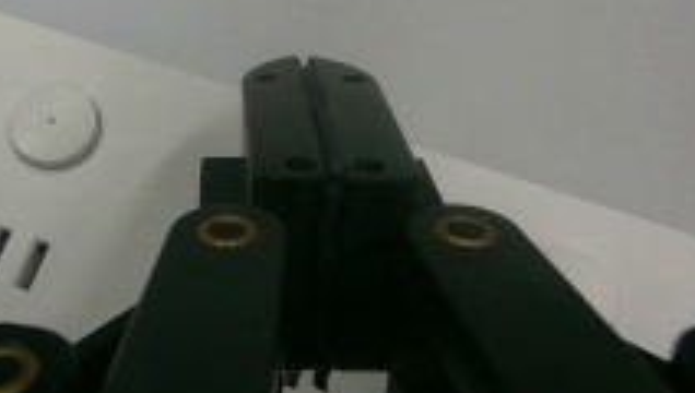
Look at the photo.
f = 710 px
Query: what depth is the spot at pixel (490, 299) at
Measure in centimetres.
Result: 6.9 centimetres
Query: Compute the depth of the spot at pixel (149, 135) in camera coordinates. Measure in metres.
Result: 0.113 metres
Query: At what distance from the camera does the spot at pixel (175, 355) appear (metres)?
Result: 0.059 metres
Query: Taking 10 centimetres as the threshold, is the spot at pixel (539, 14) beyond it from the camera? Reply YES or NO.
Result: YES
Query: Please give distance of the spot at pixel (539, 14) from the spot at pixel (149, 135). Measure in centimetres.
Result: 9.9 centimetres
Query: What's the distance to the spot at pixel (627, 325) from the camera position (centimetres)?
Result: 11.4 centimetres
